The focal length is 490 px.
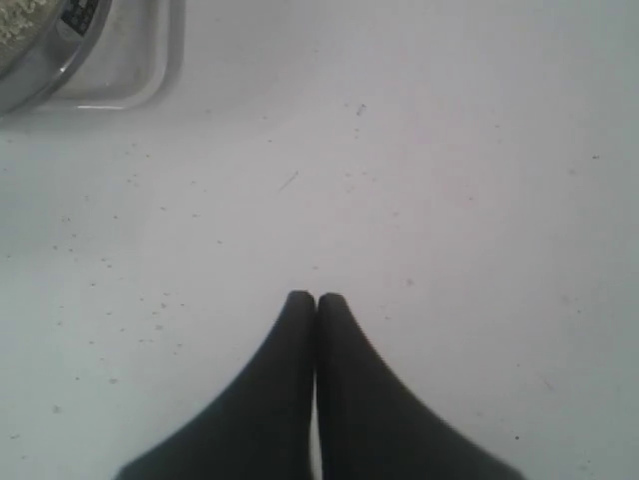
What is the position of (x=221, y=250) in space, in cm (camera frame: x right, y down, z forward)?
(-6.5, 1.9, 32.9)

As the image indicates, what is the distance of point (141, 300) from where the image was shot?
0.330m

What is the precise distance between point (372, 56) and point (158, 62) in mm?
148

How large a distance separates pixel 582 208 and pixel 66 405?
1.169ft

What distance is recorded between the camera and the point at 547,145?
1.046 ft

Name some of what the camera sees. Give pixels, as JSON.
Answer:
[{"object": "sieve", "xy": [40, 50]}]

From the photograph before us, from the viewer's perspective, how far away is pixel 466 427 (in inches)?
11.96

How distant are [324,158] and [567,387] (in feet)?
0.679

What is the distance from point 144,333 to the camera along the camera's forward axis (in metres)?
0.327

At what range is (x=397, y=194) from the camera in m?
0.323

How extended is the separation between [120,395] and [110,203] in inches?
5.02

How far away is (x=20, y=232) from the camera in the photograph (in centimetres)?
34.2

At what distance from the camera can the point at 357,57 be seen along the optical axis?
33.5 centimetres

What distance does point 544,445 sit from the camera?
0.981 ft

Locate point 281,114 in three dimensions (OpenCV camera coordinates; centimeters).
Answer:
(-2.5, -7.4, 33.6)
